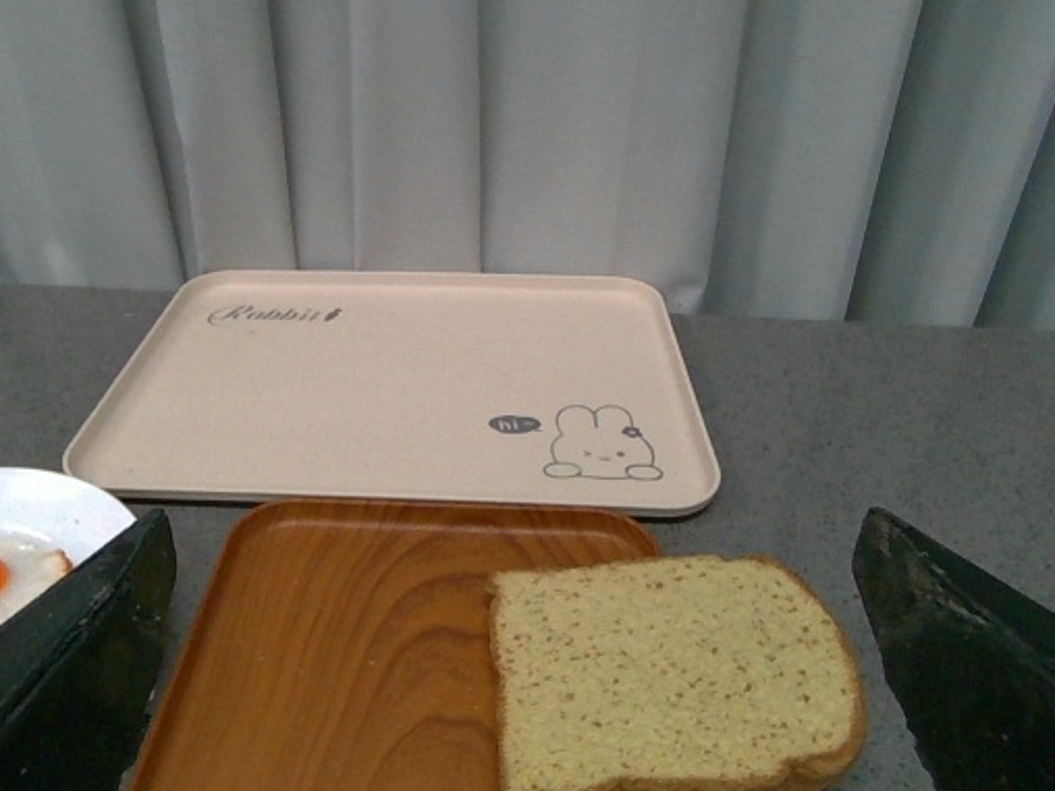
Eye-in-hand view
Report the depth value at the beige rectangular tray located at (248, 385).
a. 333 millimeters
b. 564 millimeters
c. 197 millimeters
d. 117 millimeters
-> b.
